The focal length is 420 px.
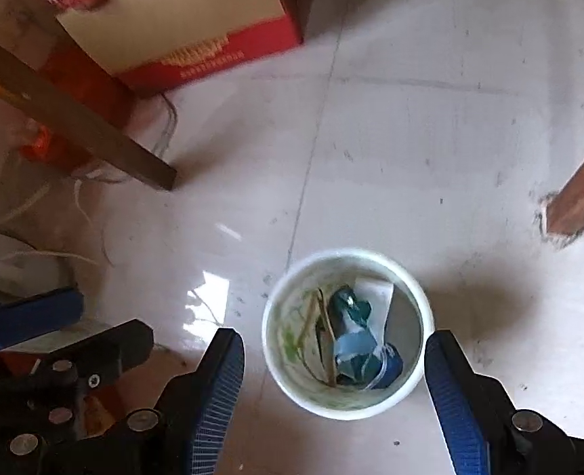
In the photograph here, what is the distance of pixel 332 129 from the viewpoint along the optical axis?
2.195 ft

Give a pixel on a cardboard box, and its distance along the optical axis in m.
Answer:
[200, 13], 0.609 m

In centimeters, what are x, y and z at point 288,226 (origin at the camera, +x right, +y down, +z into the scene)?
(-0.6, -1.7, 65.3)

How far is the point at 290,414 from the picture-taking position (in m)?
0.58

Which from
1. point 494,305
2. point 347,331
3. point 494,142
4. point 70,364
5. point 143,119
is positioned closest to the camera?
point 70,364

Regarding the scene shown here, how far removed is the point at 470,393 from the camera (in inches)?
3.34

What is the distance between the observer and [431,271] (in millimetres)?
568

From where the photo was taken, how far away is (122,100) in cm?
80.2

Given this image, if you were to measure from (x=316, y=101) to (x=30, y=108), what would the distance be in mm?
459

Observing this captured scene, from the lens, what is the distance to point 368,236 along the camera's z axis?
60.9 centimetres

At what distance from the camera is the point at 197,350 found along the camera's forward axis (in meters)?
0.65

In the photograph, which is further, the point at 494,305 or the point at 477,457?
the point at 494,305

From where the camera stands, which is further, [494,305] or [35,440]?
[494,305]

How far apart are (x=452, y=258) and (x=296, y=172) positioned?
0.28 meters

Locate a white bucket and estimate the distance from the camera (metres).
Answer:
(283, 332), 0.467 metres

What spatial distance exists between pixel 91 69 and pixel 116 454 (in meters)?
0.85

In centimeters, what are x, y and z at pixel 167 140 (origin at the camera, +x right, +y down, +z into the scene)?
(-24.6, -18.8, 77.5)

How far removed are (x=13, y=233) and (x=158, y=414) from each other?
3.248 ft

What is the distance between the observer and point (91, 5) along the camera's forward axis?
54.5 cm
